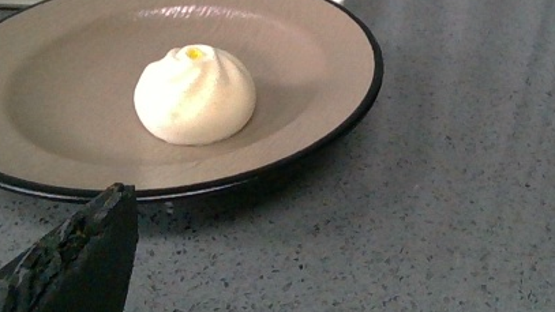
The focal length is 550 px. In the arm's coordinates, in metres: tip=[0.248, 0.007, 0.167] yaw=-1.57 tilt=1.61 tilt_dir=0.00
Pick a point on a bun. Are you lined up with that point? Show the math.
Bun: at (195, 94)
Going straight down, the gripper lands: below the image
Offset right in the image: about -0.057 m
Offset up in the image: about 0.136 m
Image right, in the arm's axes = (cos(yaw), sin(yaw)) = (cos(-1.57), sin(-1.57)) = (0.001, -1.000)
Image up, in the arm's axes = (-sin(yaw), cos(yaw)) = (1.000, 0.001)
Move = offset right * image right + offset up * image up = -0.057 * (0.001, -1.000) + 0.136 * (1.000, 0.001) = (0.136, 0.057) m
Target = tip + move = (0.248, 0.007) + (0.136, 0.057) = (0.384, 0.064) m
Length of the move = sqrt(0.136^2 + 0.057^2) = 0.147 m
Lined up (within 0.02 m)? 0.147 >= 0.02, so no
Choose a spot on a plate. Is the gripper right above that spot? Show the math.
Plate: at (30, 115)
Going straight down, the gripper lands: below the image
Offset right in the image: about -0.145 m
Offset up in the image: about 0.152 m
Image right, in the arm's axes = (cos(yaw), sin(yaw)) = (cos(-1.57), sin(-1.57)) = (0.001, -1.000)
Image up, in the arm's axes = (-sin(yaw), cos(yaw)) = (1.000, 0.001)
Move = offset right * image right + offset up * image up = -0.145 * (0.001, -1.000) + 0.152 * (1.000, 0.001) = (0.152, 0.145) m
Target = tip + move = (0.248, 0.007) + (0.152, 0.145) = (0.400, 0.152) m
Length of the move = sqrt(0.152^2 + 0.145^2) = 0.210 m
Lined up (within 0.02 m)? 0.210 >= 0.02, so no
